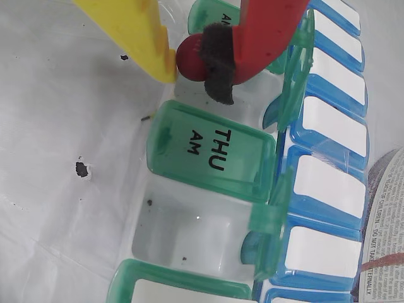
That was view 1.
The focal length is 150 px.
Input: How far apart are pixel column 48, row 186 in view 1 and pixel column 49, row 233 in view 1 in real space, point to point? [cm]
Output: 3 cm
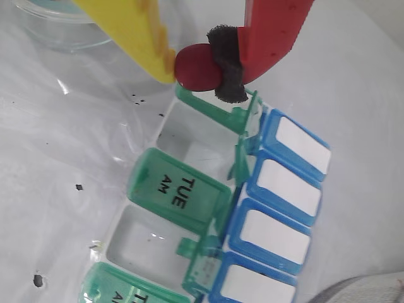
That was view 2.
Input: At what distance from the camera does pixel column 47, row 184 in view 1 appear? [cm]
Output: 11 cm
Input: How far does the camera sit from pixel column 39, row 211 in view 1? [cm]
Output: 11 cm
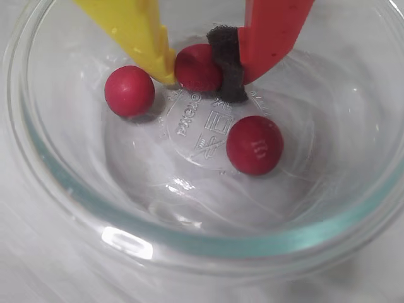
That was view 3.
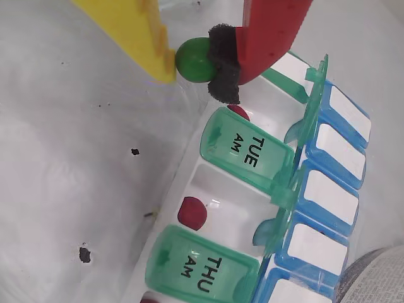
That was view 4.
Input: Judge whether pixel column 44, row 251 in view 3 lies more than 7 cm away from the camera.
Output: yes
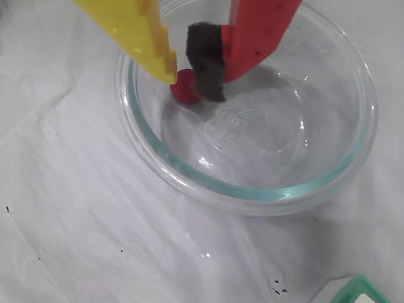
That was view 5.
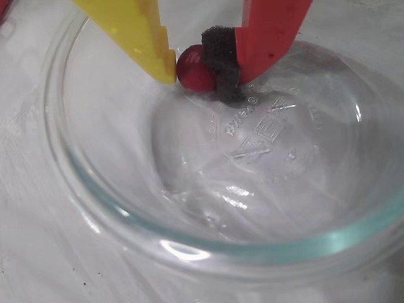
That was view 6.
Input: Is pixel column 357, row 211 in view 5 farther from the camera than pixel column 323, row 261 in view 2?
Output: no
